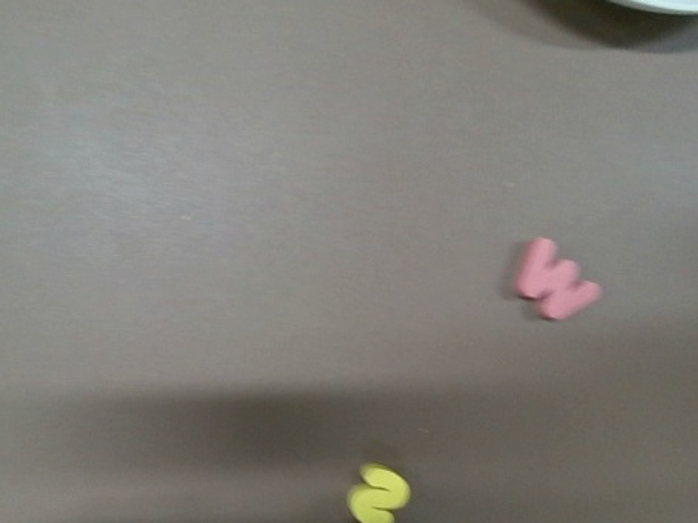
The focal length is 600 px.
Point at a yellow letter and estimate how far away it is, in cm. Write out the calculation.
Position in the image: (385, 493)
Opposite edges: (355, 486), (399, 508)
Apparent span = √((399 − 355)² + (508 − 486)²) = 49 px
True span ≈ 2.0 cm
Depth = focal length × true span / apparent span = 600 × 2.0 / 49 = 24.5 cm
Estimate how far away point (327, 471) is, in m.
0.25
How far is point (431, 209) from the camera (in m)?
0.24
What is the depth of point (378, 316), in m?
0.25
